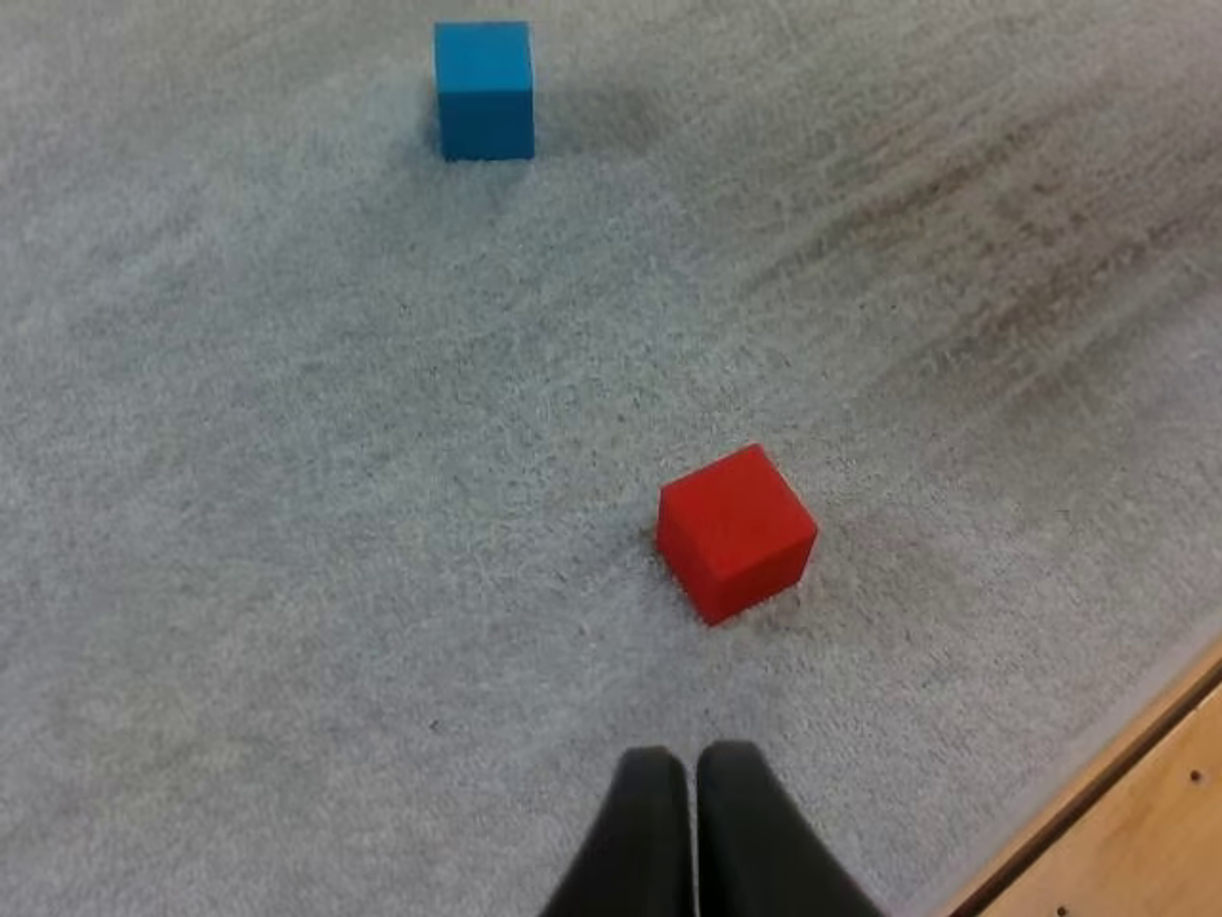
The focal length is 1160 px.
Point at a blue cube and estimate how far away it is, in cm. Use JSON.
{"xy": [482, 86], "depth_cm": 48.4}
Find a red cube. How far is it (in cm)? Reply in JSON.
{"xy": [736, 535], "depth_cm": 38.6}
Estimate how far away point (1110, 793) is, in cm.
38.9
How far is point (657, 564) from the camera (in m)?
0.424
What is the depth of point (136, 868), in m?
0.367
